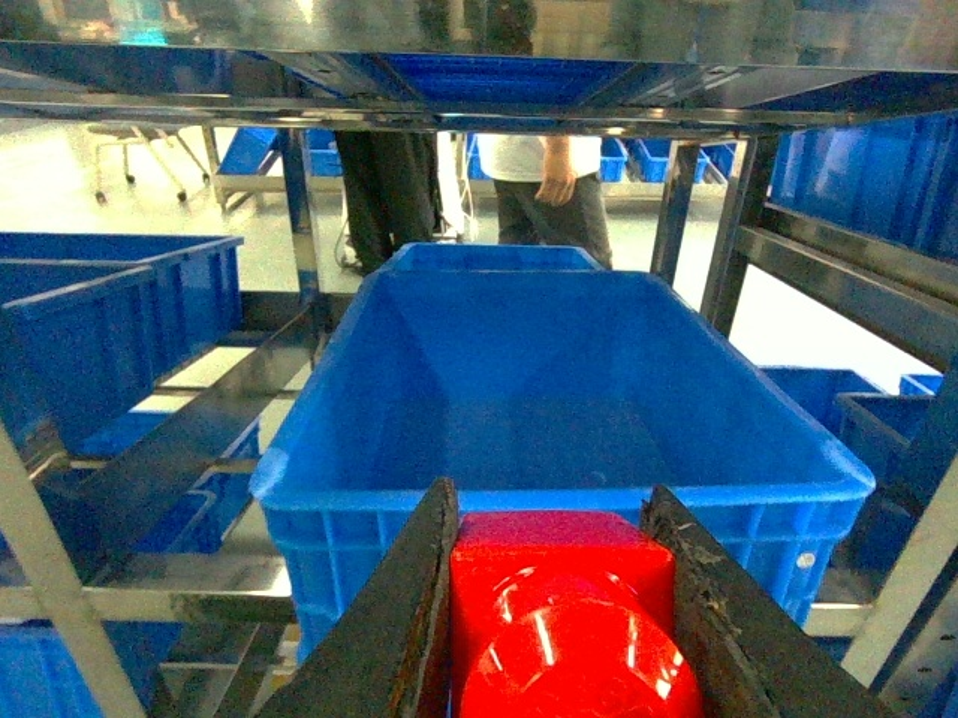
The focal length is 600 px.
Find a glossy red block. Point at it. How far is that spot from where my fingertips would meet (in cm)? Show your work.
Where the fingertips would meet: pixel (541, 509), depth ≈ 10.1 cm
Glossy red block: pixel (562, 600), depth ≈ 7.2 cm
Ahead = object depth - fingertip depth = 7.2 - 10.1 = -2.9 cm
Right of the fingertips ≈ 0.0 cm
Down from the fingertips ≈ 0.5 cm
Total distance = √(ahead² + right² + down²) = √((-2.9)² + 0.0² + 0.5²) = 2.9 cm
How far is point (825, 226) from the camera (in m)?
0.852
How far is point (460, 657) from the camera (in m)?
0.069
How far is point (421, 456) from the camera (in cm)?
62.9
